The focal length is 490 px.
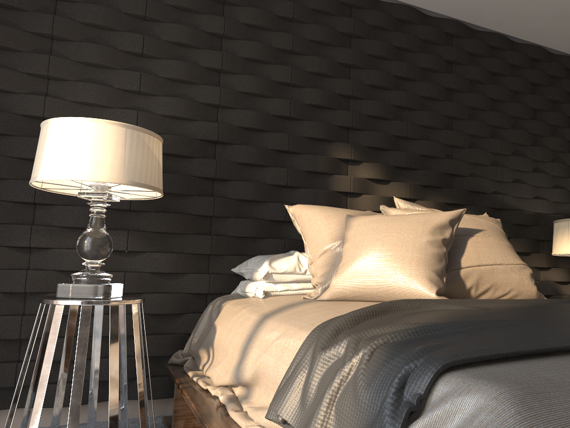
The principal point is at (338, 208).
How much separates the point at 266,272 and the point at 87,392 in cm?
100

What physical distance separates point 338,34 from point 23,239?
202cm

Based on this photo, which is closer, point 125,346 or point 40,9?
point 125,346

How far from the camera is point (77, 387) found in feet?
5.28

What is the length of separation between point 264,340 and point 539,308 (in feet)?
2.77

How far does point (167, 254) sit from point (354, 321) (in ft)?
4.92

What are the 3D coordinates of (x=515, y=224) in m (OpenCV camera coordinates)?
(1.26, 0.11, 3.50)

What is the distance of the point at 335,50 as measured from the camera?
9.82 ft

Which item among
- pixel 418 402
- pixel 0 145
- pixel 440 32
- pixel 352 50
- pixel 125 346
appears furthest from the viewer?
pixel 440 32

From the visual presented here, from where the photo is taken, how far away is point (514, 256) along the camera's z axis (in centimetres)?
205

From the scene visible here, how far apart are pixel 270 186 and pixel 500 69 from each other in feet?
6.48

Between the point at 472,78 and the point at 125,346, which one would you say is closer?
the point at 125,346

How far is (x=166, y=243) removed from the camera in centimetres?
246

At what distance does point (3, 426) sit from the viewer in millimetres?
2137

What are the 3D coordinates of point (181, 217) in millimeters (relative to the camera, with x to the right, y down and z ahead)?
(-796, 40, 2473)

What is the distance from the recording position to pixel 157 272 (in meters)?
2.41

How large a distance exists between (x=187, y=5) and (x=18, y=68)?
0.87 metres

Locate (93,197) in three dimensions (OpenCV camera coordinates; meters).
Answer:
(-0.92, -0.05, 1.84)

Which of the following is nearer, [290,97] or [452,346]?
[452,346]

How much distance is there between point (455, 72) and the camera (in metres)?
3.42

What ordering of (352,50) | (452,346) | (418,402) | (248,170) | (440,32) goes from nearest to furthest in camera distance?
(418,402), (452,346), (248,170), (352,50), (440,32)

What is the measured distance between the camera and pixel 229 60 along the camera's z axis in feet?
8.76

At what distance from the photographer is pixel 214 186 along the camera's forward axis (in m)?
2.61
